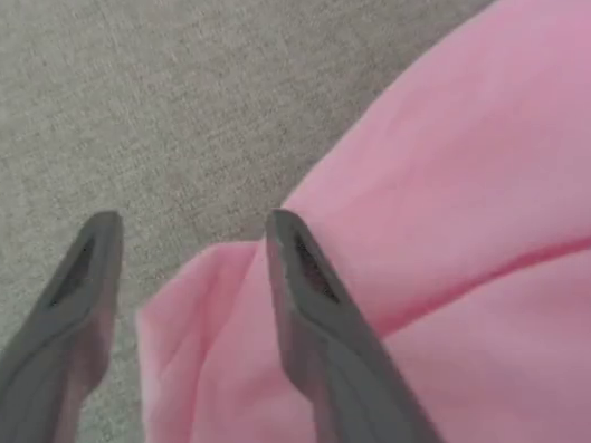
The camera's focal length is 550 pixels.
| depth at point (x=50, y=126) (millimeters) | 168 |
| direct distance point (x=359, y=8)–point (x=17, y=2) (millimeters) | 123 |
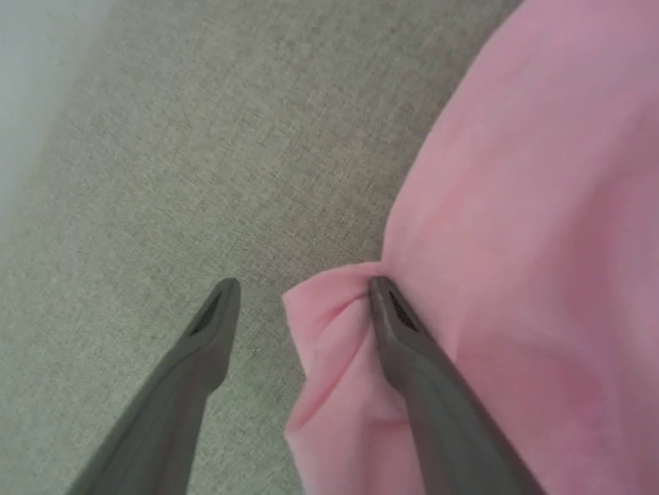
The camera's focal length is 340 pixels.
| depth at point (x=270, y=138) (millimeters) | 113 |
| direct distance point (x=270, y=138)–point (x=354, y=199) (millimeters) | 37 |
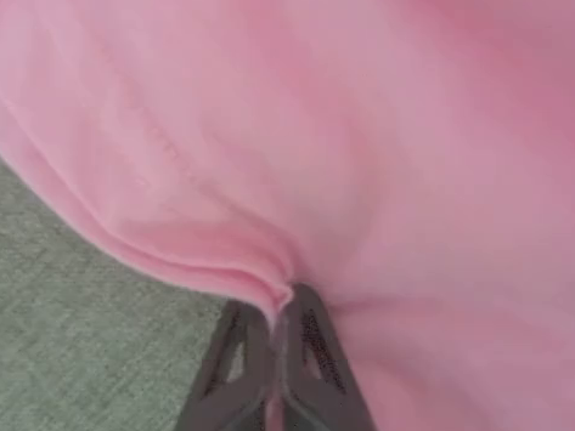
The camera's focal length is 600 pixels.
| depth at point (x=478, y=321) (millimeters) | 109 |
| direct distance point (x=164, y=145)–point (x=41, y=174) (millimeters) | 24 |
